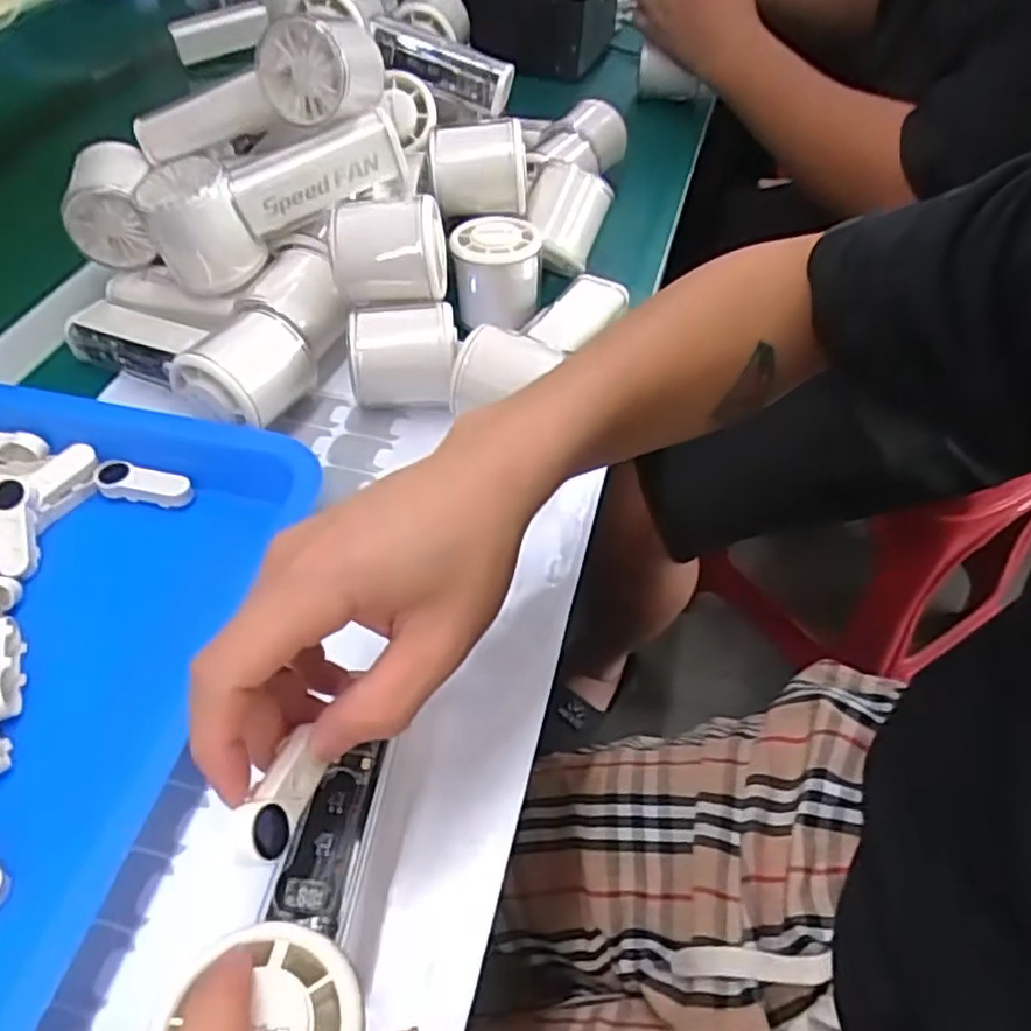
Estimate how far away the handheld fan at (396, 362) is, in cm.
45.4
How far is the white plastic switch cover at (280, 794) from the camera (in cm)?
24.4
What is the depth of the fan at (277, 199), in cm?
45.1
